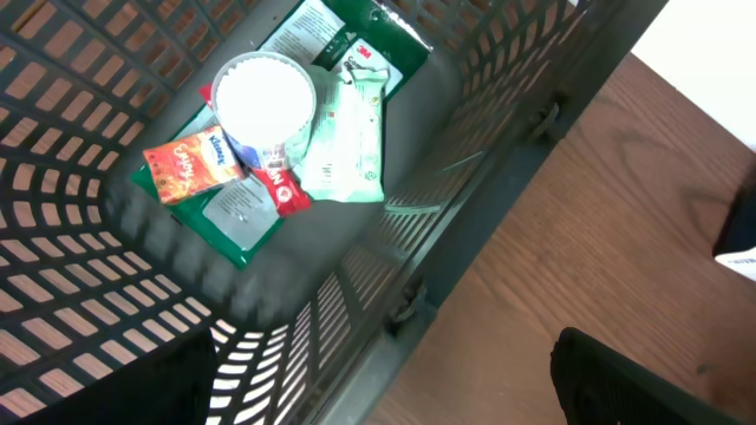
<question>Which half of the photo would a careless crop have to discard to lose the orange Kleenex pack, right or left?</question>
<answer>Left.</answer>
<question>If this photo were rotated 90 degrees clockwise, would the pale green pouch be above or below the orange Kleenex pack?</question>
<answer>Below.</answer>
